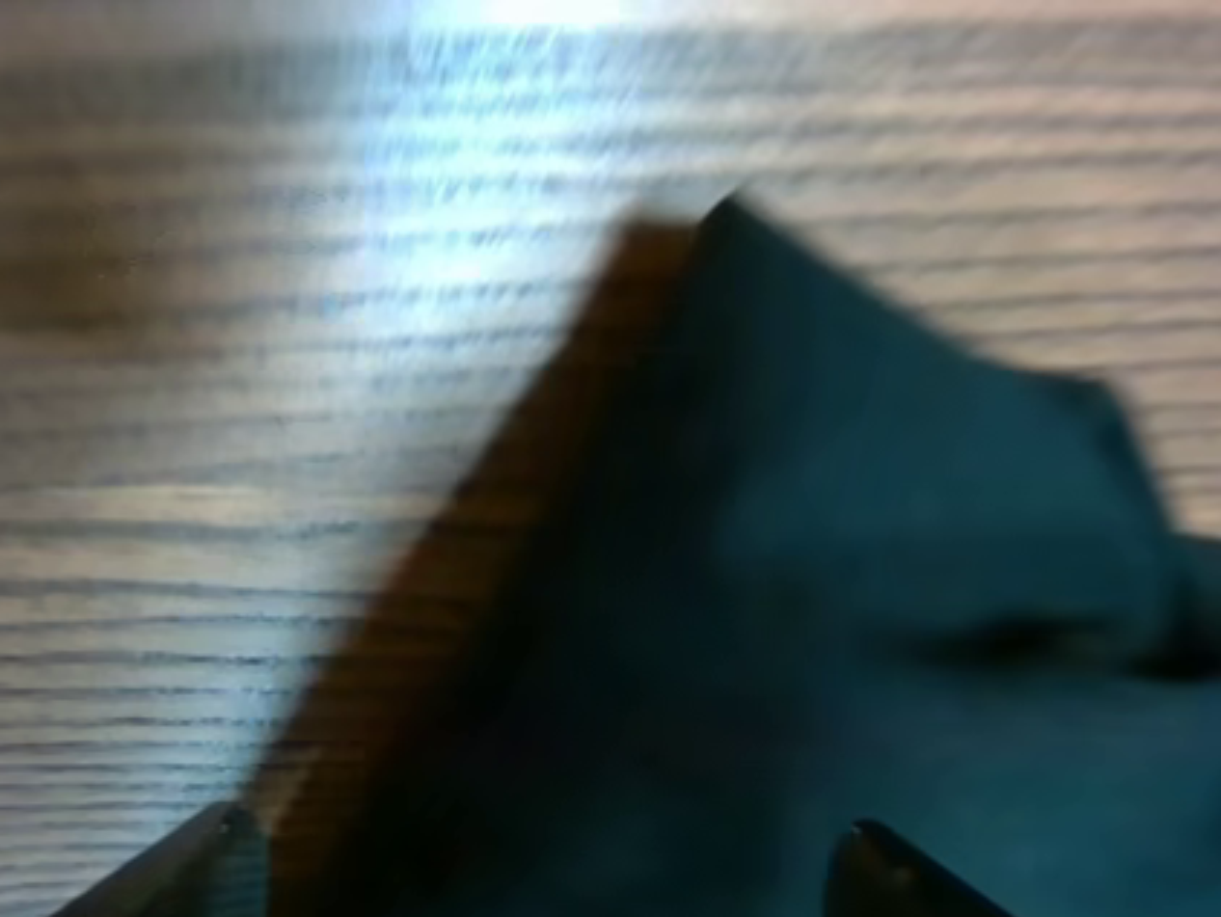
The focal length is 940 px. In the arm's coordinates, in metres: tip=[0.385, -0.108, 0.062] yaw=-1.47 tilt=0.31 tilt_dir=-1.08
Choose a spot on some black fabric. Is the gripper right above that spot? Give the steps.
Black fabric: pixel (869, 579)
Where the gripper would land: (429, 590)
Gap right in the image ≈ 0.073 m
Gap up in the image ≈ 0.002 m
Image right, in the arm's axes = (cos(yaw), sin(yaw)) = (cos(-1.47), sin(-1.47)) = (0.101, -0.995)
Image up, in the arm's axes = (-sin(yaw), cos(yaw)) = (0.995, 0.101)
Move = gap right · image right + gap up · image up = 0.073 · (0.101, -0.995) + 0.002 · (0.995, 0.101) = (0.009, -0.072) m
Target = tip + move = (0.385, -0.108) + (0.009, -0.072) = (0.394, -0.180) m
Distance to move = √(0.009² + (-0.072)²) = 0.073 m
Lined up (within 0.02 m)? 0.073 ≥ 0.02, so no
